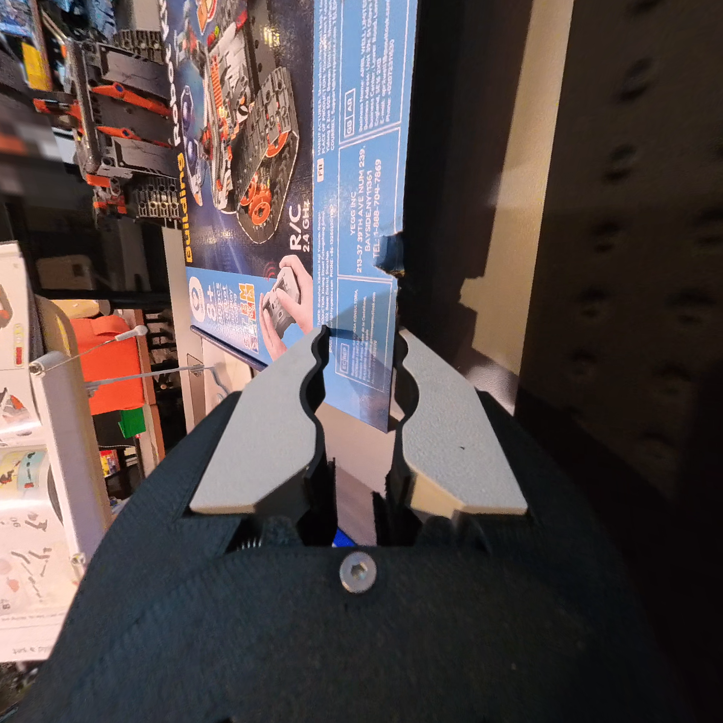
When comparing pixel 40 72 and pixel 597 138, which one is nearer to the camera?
pixel 597 138

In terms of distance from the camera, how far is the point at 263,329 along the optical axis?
201mm

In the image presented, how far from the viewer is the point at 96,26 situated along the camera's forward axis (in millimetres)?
3776

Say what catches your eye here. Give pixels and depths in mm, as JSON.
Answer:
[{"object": "blue toy-kit box", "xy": [352, 156], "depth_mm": 124}, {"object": "dark perforated panel", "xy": [626, 273], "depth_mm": 97}, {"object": "beige table", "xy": [520, 196], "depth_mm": 132}]

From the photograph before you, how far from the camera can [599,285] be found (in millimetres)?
103

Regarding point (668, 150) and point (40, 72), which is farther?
point (40, 72)

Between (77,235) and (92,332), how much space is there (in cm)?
53.4

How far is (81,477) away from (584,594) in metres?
0.41

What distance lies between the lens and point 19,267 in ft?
0.92

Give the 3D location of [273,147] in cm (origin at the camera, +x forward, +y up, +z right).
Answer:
(16.0, 11.2, -4.6)

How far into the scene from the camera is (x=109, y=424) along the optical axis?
232.3 centimetres

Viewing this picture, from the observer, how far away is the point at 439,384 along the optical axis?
0.317ft

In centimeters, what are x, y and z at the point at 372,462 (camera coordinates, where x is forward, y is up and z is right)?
(23.1, -7.7, 0.9)

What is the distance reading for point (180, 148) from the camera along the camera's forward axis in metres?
0.25

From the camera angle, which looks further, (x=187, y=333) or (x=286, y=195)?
(x=187, y=333)

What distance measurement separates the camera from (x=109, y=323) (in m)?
1.46

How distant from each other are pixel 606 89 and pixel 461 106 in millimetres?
67

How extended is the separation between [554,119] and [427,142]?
60 mm
